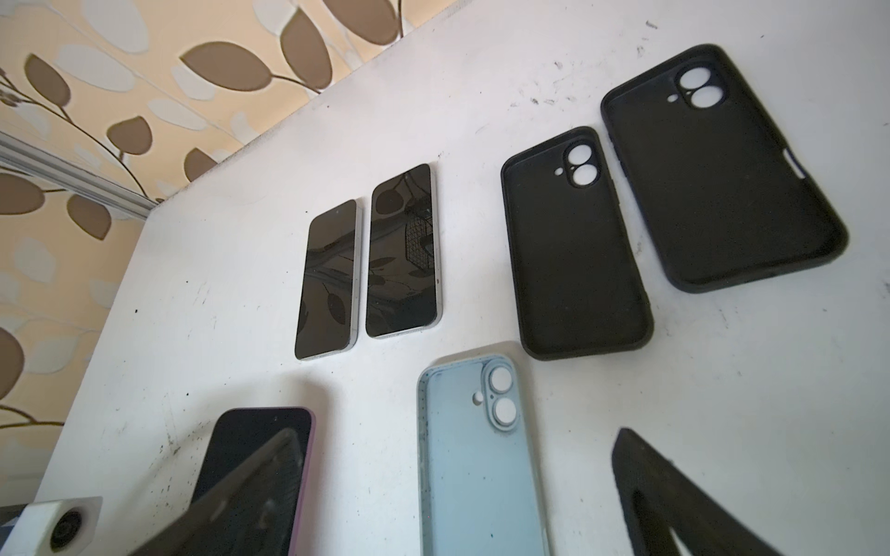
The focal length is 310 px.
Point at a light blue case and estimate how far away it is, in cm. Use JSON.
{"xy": [480, 502], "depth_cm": 18.3}
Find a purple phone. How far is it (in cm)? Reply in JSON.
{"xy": [245, 427], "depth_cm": 27.3}
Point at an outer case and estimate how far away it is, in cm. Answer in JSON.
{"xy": [740, 221], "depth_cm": 16.8}
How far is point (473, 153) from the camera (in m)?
0.284
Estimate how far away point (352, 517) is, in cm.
21.6
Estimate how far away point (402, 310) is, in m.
0.250
